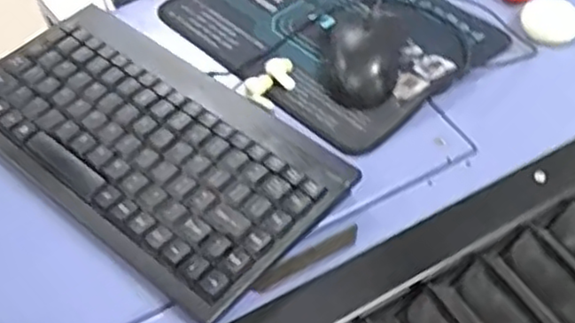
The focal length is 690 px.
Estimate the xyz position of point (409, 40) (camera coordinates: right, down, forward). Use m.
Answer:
(0.104, -0.103, 0.586)

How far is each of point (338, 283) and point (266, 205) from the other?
0.069 meters

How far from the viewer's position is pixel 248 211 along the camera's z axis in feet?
1.483

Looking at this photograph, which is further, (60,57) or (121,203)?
(60,57)

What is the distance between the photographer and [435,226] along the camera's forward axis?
470 millimetres

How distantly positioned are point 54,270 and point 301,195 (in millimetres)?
166

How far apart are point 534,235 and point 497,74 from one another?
158mm

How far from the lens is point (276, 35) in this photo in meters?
0.608

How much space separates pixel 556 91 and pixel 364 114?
15.9 cm

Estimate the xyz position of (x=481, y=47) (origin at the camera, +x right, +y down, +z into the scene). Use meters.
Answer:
(0.169, -0.099, 0.595)

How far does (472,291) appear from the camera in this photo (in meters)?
0.441

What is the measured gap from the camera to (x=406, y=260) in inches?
17.75

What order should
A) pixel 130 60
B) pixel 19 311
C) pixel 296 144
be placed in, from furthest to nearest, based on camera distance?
pixel 130 60
pixel 296 144
pixel 19 311

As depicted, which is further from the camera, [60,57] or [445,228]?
[60,57]

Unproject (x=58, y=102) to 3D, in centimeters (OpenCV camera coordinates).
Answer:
(-17.0, -4.4, 52.9)

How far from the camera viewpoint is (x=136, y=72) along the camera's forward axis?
1.789 feet

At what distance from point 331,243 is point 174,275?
0.104 metres

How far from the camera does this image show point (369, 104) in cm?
55.1

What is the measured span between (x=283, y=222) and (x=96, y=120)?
0.168 m

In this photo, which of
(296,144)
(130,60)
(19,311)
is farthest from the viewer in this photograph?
(130,60)

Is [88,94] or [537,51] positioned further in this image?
[537,51]

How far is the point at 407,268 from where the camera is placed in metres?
0.448

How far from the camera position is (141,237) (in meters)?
0.448
